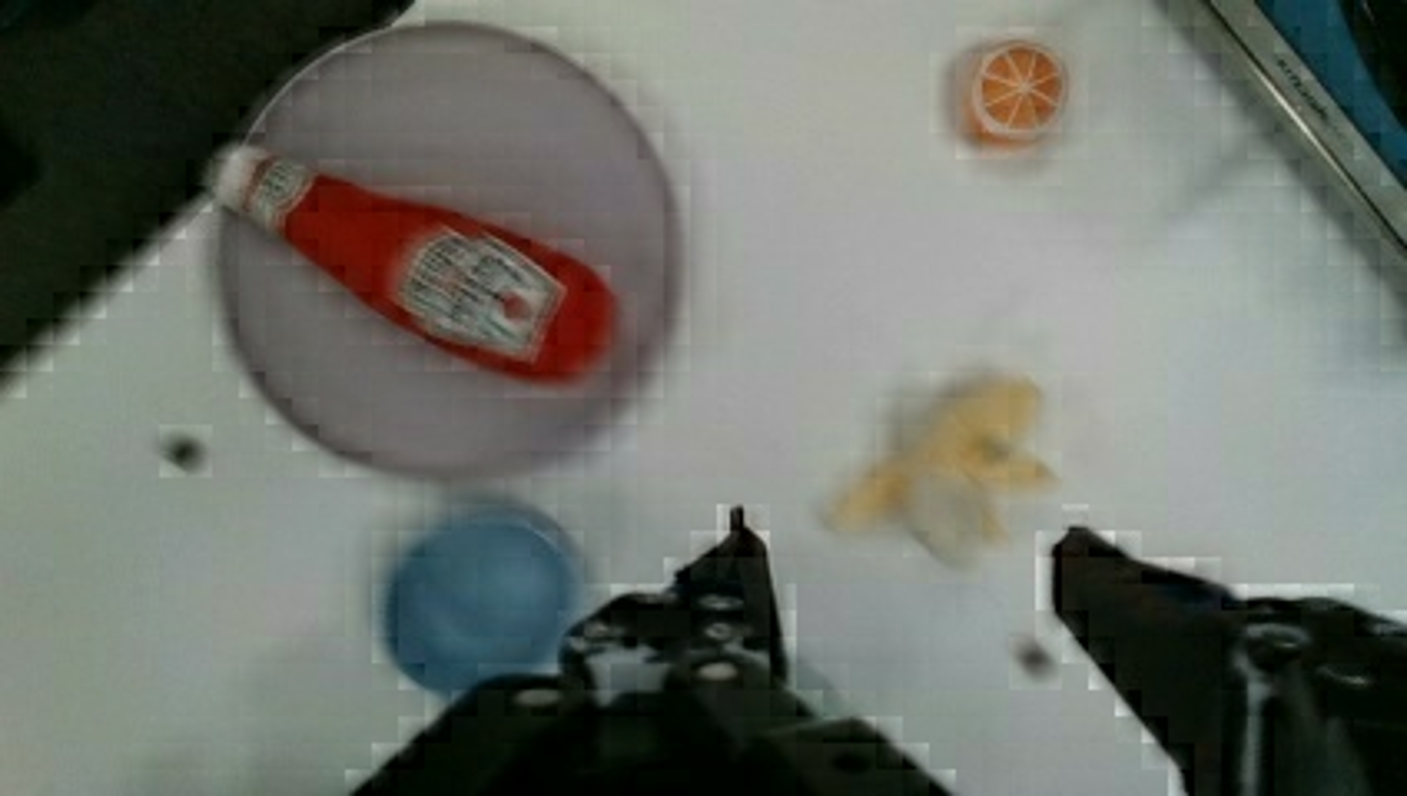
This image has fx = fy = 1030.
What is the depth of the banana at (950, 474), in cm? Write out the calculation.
Real size ≈ 7.6 cm
Opposite edges: (917, 438), (1007, 535)
Size in pixels = √((1007 − 917)² + (535 − 438)²) = 132 px
Depth = focal length × real size ÷ size in pixels = 1030 × 7.6 ÷ 132 = 59.3 cm
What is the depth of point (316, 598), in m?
0.58
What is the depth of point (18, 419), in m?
0.57
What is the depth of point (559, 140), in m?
0.58
